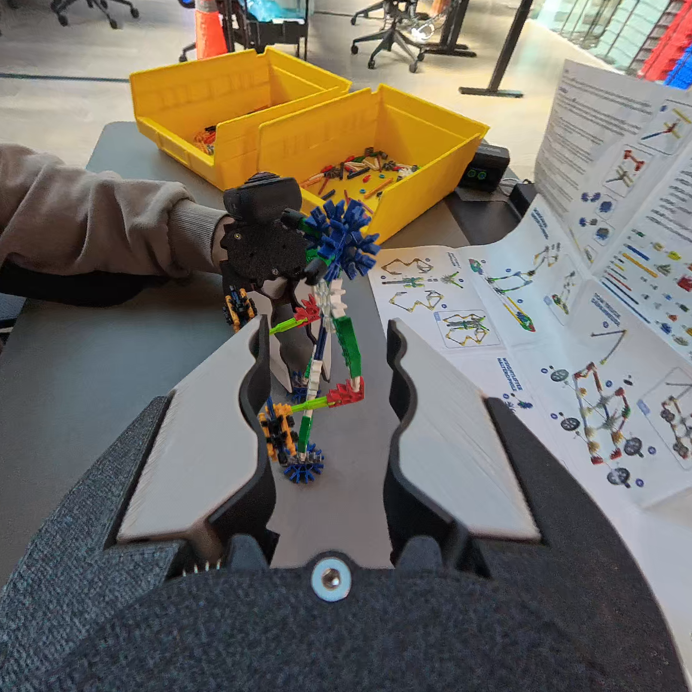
point (403, 98) depth - 60.3 cm
Distance (point (165, 414), point (609, 101)) - 44.3 cm
distance from camera to point (71, 157) - 177.1 cm
depth to point (21, 362) - 32.9 cm
depth gap point (153, 380) vs point (165, 414) - 25.2 cm
point (164, 229) camera distance - 36.0 cm
depth reading for point (609, 101) - 33.2 cm
